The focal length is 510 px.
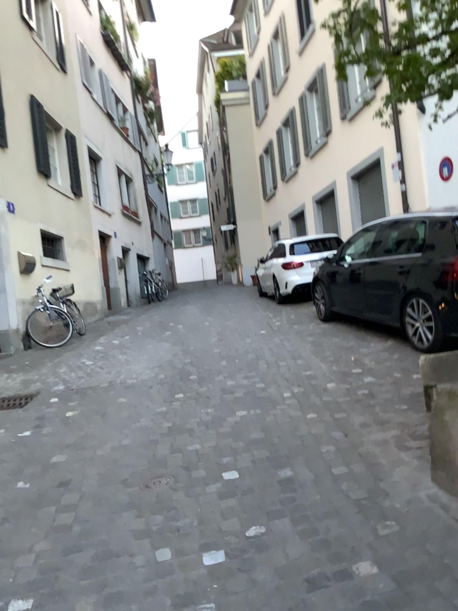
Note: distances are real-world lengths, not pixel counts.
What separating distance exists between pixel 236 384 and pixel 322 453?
1.67 meters

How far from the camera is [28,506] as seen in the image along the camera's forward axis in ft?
8.73

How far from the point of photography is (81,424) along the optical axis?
3.81 meters

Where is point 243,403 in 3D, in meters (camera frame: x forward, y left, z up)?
(3.89, -0.12, -0.80)

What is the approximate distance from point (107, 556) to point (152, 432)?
4.50ft

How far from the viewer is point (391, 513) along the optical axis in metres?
2.17

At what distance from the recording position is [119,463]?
3.06 m

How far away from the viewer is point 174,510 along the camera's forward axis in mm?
2424

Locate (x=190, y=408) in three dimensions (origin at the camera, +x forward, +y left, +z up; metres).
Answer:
(3.93, 0.29, -0.85)

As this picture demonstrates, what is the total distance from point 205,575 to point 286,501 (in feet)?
1.88

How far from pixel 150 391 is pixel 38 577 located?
2471 mm

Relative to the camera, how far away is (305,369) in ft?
15.0

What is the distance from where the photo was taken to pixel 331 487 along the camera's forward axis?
244 centimetres

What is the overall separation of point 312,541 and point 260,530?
0.79 feet

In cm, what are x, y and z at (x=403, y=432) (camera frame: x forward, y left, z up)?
(295, -102, -78)

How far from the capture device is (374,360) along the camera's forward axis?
4.49 metres

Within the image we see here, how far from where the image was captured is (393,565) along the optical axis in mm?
1857
